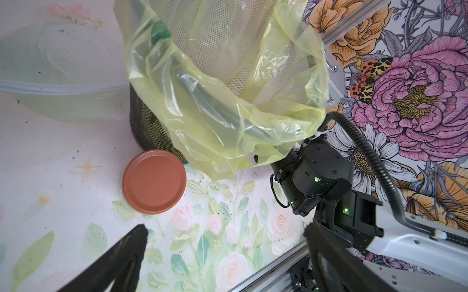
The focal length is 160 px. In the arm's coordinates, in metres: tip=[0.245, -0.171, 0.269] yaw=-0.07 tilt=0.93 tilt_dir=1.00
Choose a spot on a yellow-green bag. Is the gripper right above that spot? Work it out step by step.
Yellow-green bag: pixel (213, 94)
Going straight down, the gripper lands at: (153, 210)
Offset right in the image ≈ -0.016 m, after correcting for the viewing angle (in raw pixels, the point is right of the landing spot)
Offset up in the image ≈ 0.079 m
Image right, in the arm's axes = (cos(yaw), sin(yaw)) = (cos(-0.07), sin(-0.07)) = (0.998, -0.070)
Image up, in the arm's axes = (-sin(yaw), cos(yaw)) = (0.070, 0.998)
Move = offset right * image right + offset up * image up = -0.016 * (0.998, -0.070) + 0.079 * (0.070, 0.998) = (-0.010, 0.080) m
Target = tip + move = (0.245, -0.171) + (-0.010, 0.080) = (0.235, -0.091) m
Distance to move = sqrt((-0.010)^2 + 0.080^2) = 0.081 m
Lined up (within 0.02 m)? 0.081 >= 0.02, so no
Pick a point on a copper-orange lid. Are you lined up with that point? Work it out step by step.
Copper-orange lid: pixel (155, 177)
Going straight down, the gripper lands at: (153, 210)
Offset right in the image ≈ -0.021 m
Offset up in the image ≈ 0.045 m
Image right, in the arm's axes = (cos(yaw), sin(yaw)) = (cos(-0.07), sin(-0.07)) = (0.998, -0.070)
Image up, in the arm's axes = (-sin(yaw), cos(yaw)) = (0.070, 0.998)
Move = offset right * image right + offset up * image up = -0.021 * (0.998, -0.070) + 0.045 * (0.070, 0.998) = (-0.018, 0.046) m
Target = tip + move = (0.245, -0.171) + (-0.018, 0.046) = (0.227, -0.125) m
Distance to move = sqrt((-0.018)^2 + 0.046^2) = 0.049 m
Lined up (within 0.02 m)? 0.049 >= 0.02, so no
